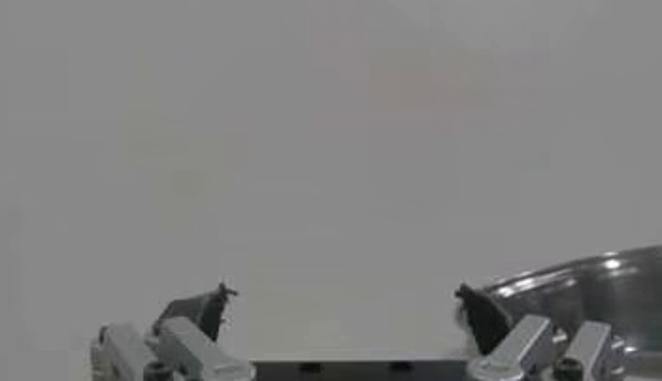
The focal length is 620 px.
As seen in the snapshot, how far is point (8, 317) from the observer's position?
620 mm

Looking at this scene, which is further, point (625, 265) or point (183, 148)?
point (183, 148)

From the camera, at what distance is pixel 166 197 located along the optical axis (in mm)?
633

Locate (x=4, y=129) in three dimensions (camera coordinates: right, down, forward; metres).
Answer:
(-0.324, -0.061, 0.601)

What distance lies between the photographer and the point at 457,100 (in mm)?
668

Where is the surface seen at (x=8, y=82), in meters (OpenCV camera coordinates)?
(-0.319, -0.107, 0.596)

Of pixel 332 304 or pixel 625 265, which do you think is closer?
pixel 625 265

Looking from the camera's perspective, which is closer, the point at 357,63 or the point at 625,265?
the point at 625,265

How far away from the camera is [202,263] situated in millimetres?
644

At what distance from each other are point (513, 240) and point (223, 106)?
0.341m

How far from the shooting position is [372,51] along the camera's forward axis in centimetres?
65.0

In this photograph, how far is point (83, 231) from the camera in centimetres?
62.4

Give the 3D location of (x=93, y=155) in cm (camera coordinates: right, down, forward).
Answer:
(-24.0, -3.5, 61.7)

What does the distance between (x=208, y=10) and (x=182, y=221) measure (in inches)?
8.54

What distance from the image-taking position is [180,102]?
624 mm

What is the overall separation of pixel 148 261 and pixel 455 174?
0.335 meters

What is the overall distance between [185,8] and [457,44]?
0.289 metres

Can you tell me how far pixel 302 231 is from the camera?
2.145 ft

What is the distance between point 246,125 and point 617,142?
411mm

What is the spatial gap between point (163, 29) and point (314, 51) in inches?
6.09

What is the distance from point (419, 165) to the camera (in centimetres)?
66.5
